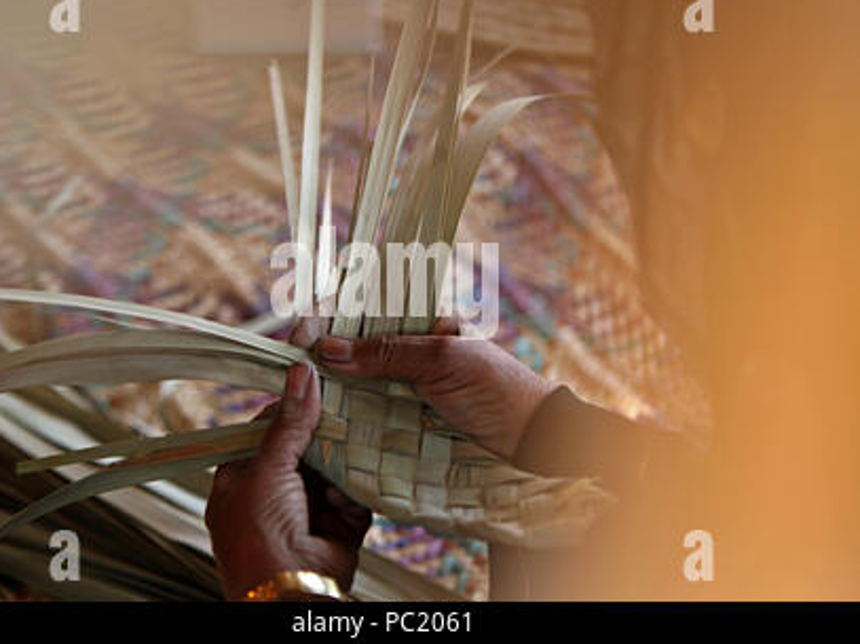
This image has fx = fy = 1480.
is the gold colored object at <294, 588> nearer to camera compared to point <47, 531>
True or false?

True.

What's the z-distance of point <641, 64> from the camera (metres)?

1.070 metres.

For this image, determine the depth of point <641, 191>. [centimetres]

109.7 centimetres.

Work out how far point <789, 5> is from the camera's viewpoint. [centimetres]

102.6 centimetres.

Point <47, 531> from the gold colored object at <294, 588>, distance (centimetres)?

27.1 centimetres.

